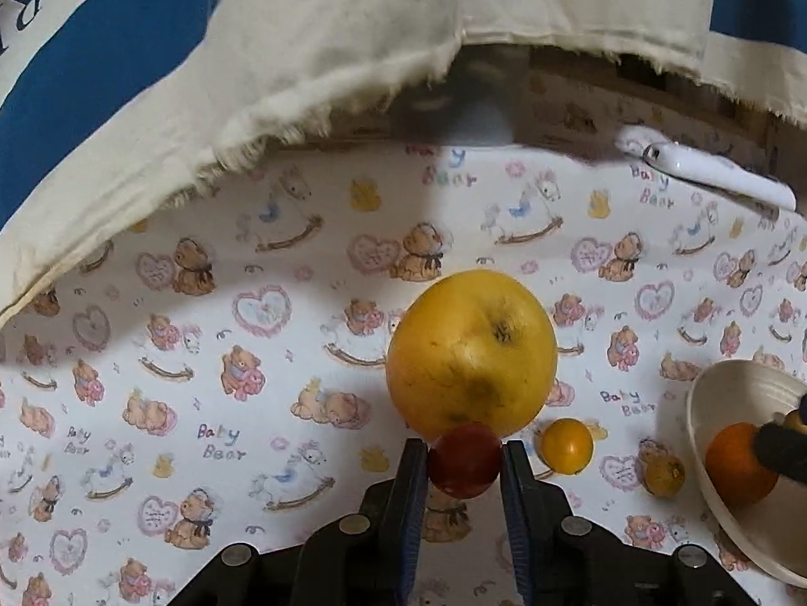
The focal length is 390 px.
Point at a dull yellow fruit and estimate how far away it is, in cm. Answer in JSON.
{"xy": [664, 471], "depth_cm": 18.3}
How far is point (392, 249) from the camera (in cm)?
20.5
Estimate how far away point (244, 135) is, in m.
0.071
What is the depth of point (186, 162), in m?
0.094
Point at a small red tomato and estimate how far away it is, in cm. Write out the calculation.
Pixel: (466, 454)
Opposite edges: (438, 488), (493, 433)
Size in the image = √((493 − 438)² + (488 − 433)²) = 78 px
Physical size ≈ 2.5 cm
Depth = focal length × physical size / size in the image = 390 × 2.5 / 78 = 12.5 cm
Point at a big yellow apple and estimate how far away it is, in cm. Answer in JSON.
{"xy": [473, 351], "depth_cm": 16.7}
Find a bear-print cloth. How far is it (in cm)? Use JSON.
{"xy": [191, 397], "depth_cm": 20.8}
